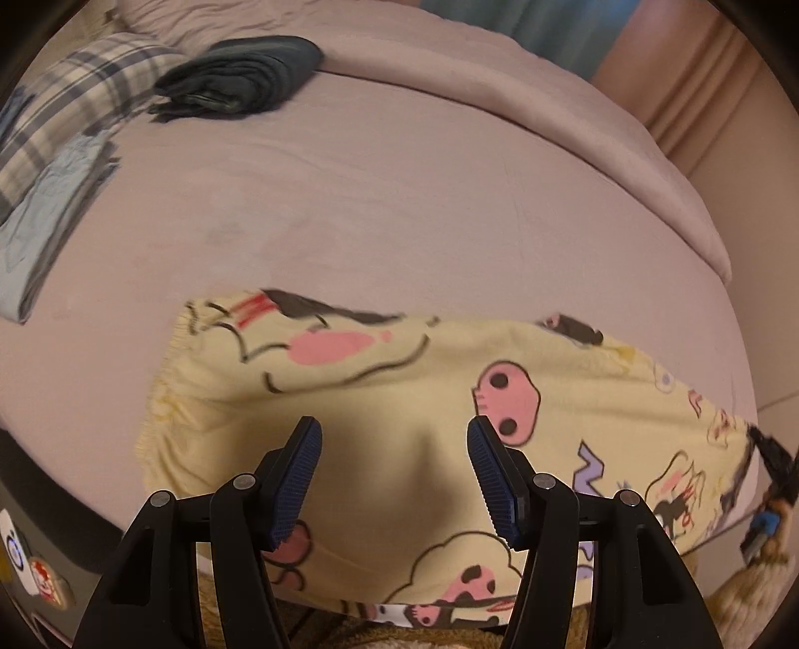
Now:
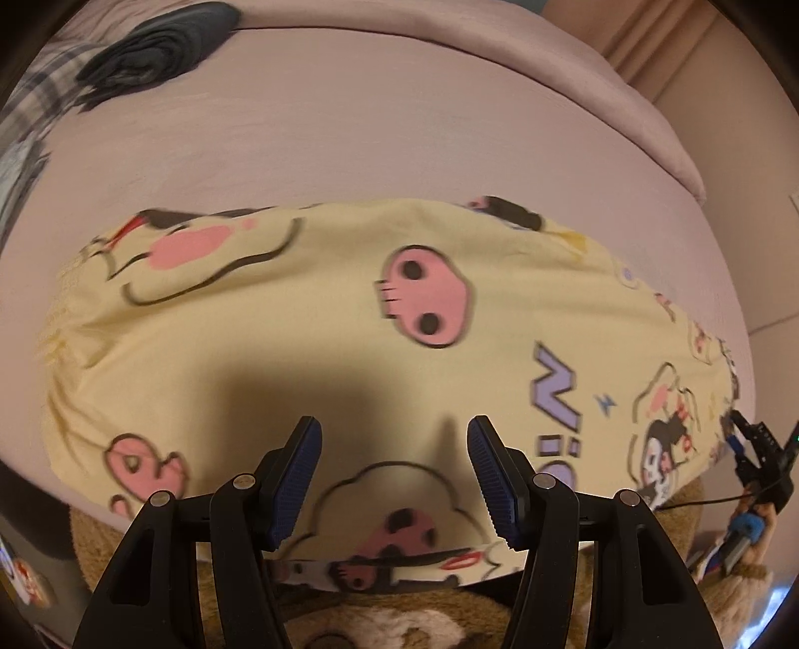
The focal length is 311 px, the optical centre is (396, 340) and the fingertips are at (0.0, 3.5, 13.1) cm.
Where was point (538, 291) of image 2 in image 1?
[588, 399]
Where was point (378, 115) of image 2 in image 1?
[469, 211]
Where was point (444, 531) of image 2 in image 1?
[500, 582]
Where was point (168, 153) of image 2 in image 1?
[270, 209]
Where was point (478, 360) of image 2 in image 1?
[537, 455]
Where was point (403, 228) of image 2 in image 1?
[499, 347]
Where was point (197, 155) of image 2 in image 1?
[304, 223]
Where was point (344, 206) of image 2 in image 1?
[460, 327]
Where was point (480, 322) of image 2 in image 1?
[541, 424]
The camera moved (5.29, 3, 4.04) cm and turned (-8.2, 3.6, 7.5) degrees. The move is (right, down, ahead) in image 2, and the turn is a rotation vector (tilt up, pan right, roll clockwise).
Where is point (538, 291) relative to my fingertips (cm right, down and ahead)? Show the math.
Match in image 1: (588, 399)
Lens distortion: too large to triangulate
Depth ≈ 19.7 cm
Right of the camera ≈ 9.8 cm
Down from the camera ≈ -3.4 cm
From the fingertips = (right, down, depth) − fingertips = (9.8, -3.4, 19.7) − (0.0, 3.5, 13.1) = (9.8, -6.9, 6.6) cm
Between the fingers? no
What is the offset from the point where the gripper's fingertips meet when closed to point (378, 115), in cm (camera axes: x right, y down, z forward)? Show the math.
Match in image 1: (469, 211)
Lens distortion: too large to triangulate
Depth ≈ 23.6 cm
Right of the camera ≈ -1.7 cm
Down from the camera ≈ -21.3 cm
From the fingertips = (right, down, depth) − fingertips = (-1.7, -21.3, 23.6) − (0.0, 3.5, 13.1) = (-1.7, -24.8, 10.5) cm
Between the fingers? no
